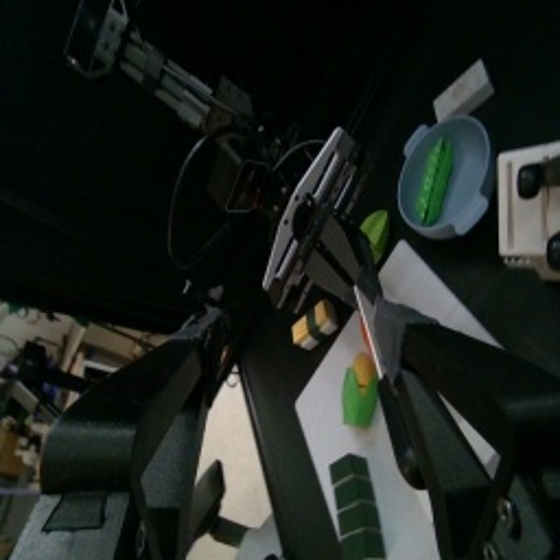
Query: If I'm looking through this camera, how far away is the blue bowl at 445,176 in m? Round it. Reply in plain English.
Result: Somewhere near 0.48m.
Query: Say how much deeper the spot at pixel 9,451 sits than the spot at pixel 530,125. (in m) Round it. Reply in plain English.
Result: Depth difference is 2.12m.
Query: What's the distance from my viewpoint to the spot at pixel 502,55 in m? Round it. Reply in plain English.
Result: About 0.49m.
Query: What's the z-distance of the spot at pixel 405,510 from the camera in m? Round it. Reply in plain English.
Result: Roughly 0.41m from the viewpoint.
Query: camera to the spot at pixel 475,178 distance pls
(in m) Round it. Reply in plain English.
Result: Looks like 0.46m.
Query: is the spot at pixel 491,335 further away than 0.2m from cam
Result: yep
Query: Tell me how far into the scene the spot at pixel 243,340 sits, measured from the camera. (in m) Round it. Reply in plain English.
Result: 0.82m, roughly.
